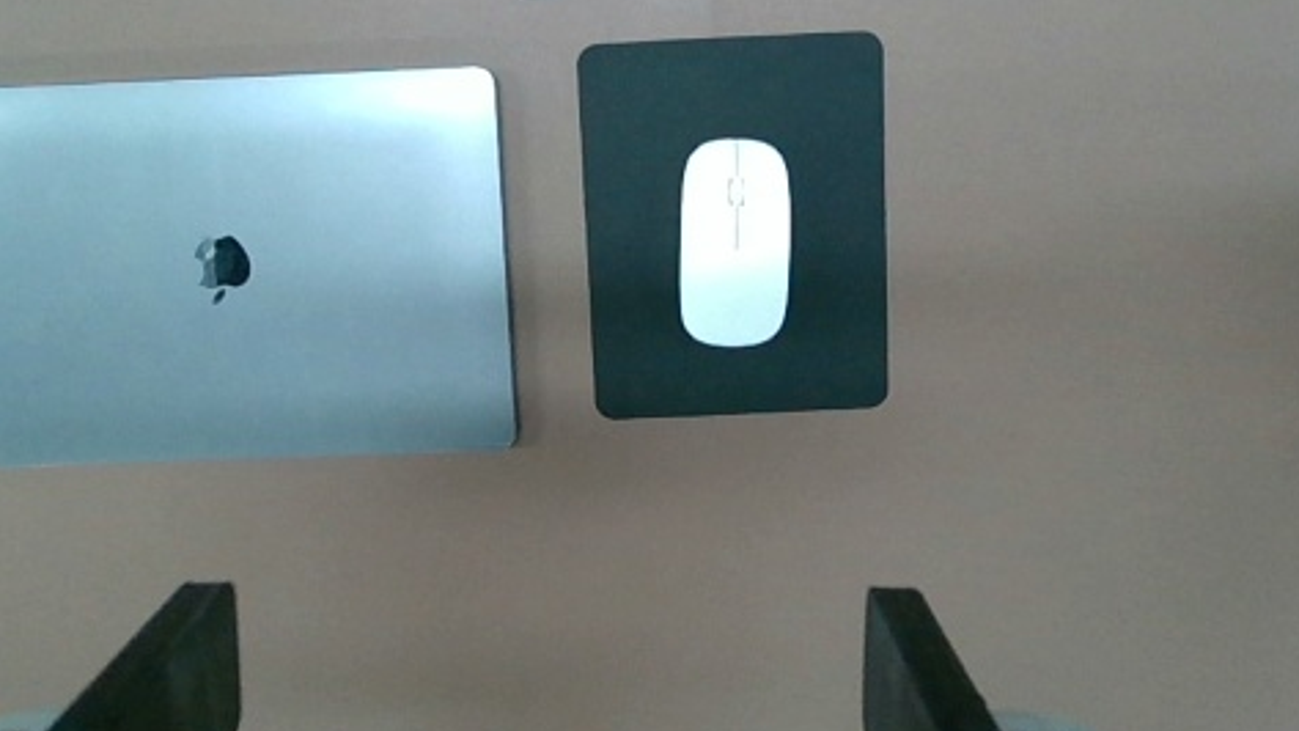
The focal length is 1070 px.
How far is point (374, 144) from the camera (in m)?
0.570
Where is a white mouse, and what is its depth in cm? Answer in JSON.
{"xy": [737, 177], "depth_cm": 57.7}
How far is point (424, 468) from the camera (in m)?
0.603
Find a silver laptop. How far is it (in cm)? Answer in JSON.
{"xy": [212, 267], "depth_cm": 58.1}
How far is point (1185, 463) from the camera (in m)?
0.597
